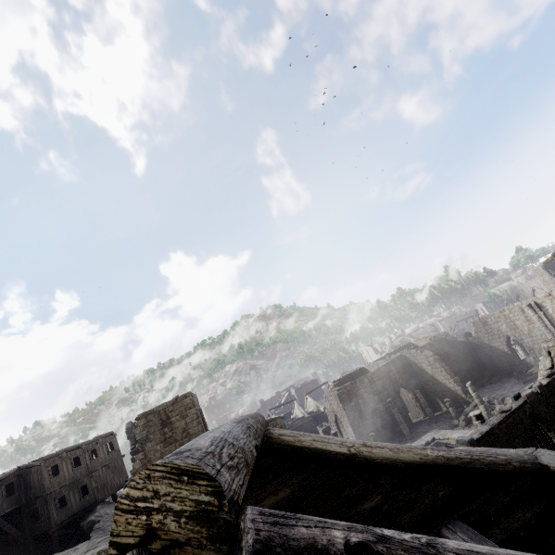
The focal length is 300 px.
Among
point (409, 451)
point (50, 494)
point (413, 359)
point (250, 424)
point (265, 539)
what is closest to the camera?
point (265, 539)

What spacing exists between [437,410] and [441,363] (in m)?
6.22

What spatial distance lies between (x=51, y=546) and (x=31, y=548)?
1765 mm

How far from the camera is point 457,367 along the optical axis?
3733cm

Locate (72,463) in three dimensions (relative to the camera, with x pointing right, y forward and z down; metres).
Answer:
(-20.05, 28.50, 18.29)

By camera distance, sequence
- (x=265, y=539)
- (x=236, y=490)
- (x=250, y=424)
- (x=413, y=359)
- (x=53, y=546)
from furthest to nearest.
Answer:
(x=413, y=359)
(x=53, y=546)
(x=250, y=424)
(x=236, y=490)
(x=265, y=539)

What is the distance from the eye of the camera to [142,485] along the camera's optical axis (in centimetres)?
108

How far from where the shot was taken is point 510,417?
14.3 m

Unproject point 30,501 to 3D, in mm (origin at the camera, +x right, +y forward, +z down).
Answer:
(-21530, 25246, 19559)

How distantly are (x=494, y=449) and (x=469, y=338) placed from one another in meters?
38.0

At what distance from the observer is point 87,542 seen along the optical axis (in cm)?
1948

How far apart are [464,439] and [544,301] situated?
977 inches

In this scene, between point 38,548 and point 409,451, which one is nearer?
point 409,451

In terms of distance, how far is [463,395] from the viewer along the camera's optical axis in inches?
1182

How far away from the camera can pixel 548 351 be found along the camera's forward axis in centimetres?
1746

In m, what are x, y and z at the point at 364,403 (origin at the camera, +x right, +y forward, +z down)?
(9.53, 32.79, 13.92)

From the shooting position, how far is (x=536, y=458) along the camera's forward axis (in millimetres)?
5409

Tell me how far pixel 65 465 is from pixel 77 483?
6.79 ft

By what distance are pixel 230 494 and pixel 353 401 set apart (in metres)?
35.0

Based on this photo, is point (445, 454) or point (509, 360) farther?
point (509, 360)

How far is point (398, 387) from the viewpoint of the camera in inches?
1359

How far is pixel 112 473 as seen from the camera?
3180 cm

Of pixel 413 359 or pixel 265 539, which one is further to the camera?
pixel 413 359
